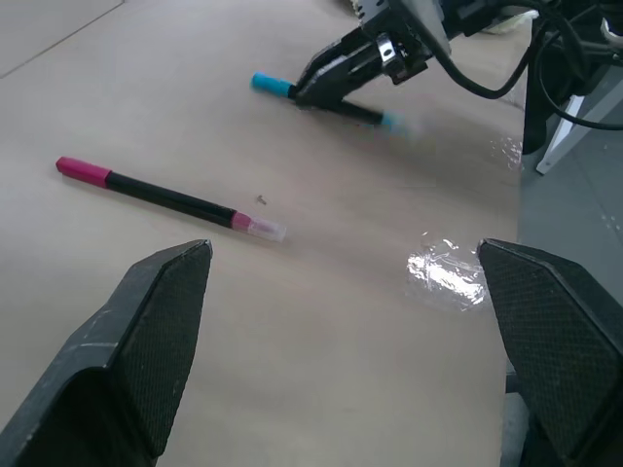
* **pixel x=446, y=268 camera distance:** 0.246 meters
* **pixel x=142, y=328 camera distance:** 0.064 meters
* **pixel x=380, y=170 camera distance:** 0.281 meters
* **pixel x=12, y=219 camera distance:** 0.206 meters
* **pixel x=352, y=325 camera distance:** 0.211 meters
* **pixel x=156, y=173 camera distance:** 0.240 meters
